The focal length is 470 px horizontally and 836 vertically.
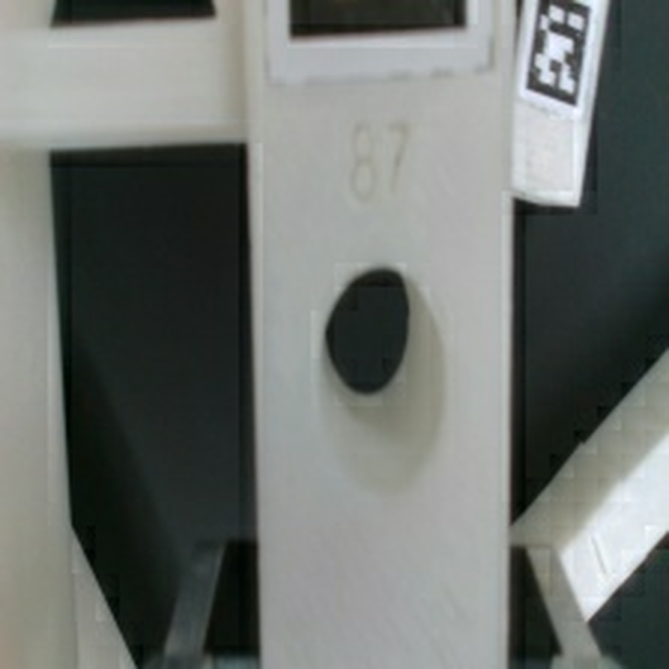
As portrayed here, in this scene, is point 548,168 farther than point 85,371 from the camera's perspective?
No

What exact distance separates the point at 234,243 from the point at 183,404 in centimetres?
4.7

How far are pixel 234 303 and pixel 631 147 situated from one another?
17.4cm

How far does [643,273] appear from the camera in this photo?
205mm

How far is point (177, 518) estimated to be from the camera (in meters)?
0.213

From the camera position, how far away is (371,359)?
209mm

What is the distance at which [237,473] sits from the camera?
212 mm

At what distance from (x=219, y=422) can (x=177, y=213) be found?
0.054 m

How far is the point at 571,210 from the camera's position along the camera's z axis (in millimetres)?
204

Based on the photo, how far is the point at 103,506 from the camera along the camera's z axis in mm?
212

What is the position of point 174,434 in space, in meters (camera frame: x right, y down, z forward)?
(-0.073, 0.026, 0.210)

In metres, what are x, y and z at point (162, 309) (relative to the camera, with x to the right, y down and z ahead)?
(-0.076, -0.005, 0.204)

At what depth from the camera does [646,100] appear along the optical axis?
0.200 metres

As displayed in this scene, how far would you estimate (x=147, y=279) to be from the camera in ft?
0.667

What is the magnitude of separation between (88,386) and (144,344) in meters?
0.027

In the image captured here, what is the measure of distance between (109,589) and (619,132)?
251mm

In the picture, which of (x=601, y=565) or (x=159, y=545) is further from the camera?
(x=159, y=545)

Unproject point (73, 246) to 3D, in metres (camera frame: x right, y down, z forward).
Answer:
(-0.113, -0.020, 0.202)

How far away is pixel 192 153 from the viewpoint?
0.199 meters

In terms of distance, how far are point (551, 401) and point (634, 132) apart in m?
0.073
